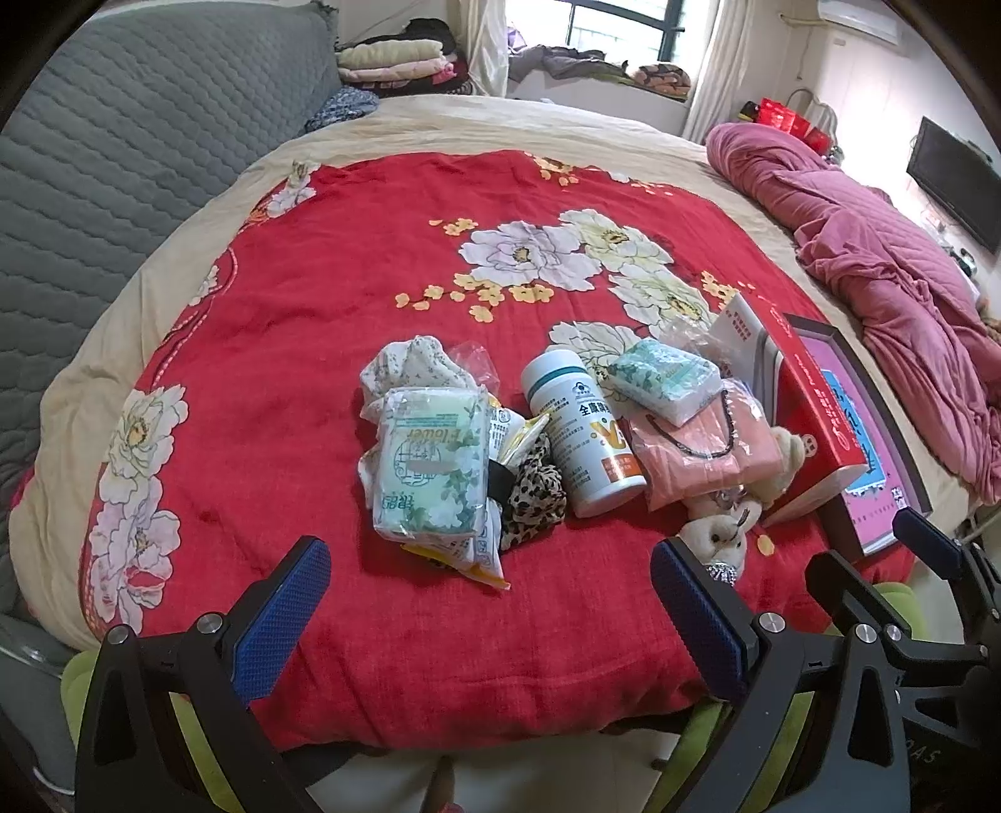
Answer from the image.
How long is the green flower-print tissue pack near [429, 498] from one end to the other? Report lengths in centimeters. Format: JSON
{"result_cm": 7.8}
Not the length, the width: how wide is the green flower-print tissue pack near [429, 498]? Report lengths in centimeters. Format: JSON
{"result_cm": 5.5}
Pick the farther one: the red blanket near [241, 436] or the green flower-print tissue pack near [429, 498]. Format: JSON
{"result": "red blanket"}
